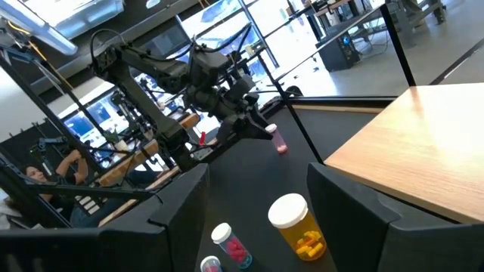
Q1. Along the image's horizontal axis, which side of the pink bottle do the jaws fall on?
A1. left

Q2. is the white cap seen at (288, 211) on the left of the claw?
A2. no

Q3. Answer farther or closer: relative to the camera, which way must the pink bottle move to reach the white cap seen at (288, 211)?
A3. closer

Q4. In this photo, would you say the white cap seen at (288, 211) is down or up from the pink bottle?
A4. down

